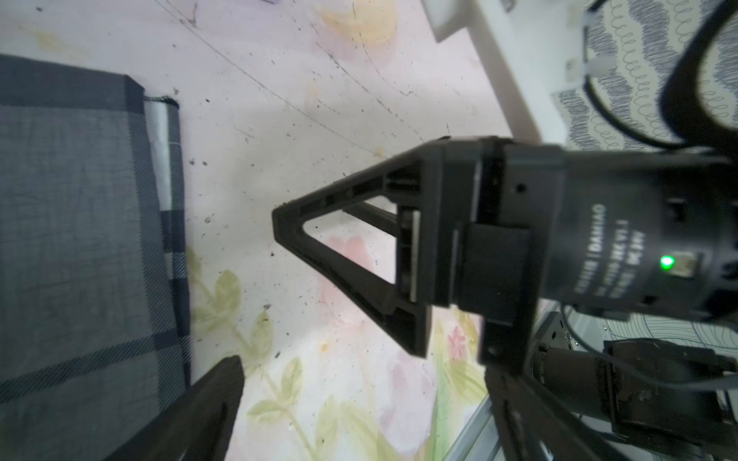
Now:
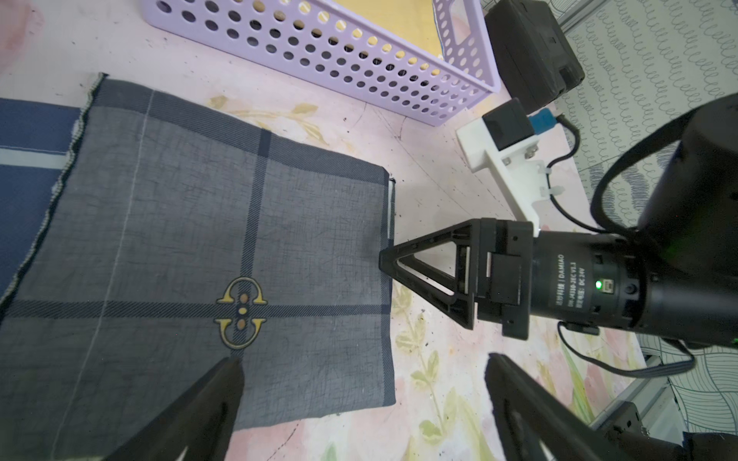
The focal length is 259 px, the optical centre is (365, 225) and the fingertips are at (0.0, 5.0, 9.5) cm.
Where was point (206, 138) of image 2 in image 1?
out of view
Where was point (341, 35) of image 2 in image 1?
out of view
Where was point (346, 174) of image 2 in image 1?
[8, 99]
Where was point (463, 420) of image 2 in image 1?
[350, 430]
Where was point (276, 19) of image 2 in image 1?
out of view
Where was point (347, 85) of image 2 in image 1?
out of view
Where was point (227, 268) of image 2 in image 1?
out of view
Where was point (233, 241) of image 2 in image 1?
out of view
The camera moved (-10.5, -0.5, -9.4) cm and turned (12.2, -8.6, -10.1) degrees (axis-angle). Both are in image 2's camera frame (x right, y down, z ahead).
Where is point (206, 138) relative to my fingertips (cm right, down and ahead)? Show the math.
Match in image 1: out of view, so can't triangulate
Estimated depth ≈ 17.9 cm
Right of the camera ≈ -11.0 cm
Down from the camera ≈ -5.6 cm
From the fingertips = (right, down, depth) - fingertips = (-11.0, -5.6, 17.9) - (0.0, 5.0, 9.5) = (-11.0, -10.6, 8.4) cm
Would closing now pinch that exact spot? no
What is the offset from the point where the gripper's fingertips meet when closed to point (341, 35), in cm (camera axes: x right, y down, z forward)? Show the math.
Match in image 1: out of view, so can't triangulate
Estimated depth ≈ 20.8 cm
Right of the camera ≈ -1.9 cm
Down from the camera ≈ -14.3 cm
From the fingertips = (right, down, depth) - fingertips = (-1.9, -14.3, 20.8) - (0.0, 5.0, 9.5) = (-1.9, -19.3, 11.3) cm
Would closing now pinch that exact spot? no
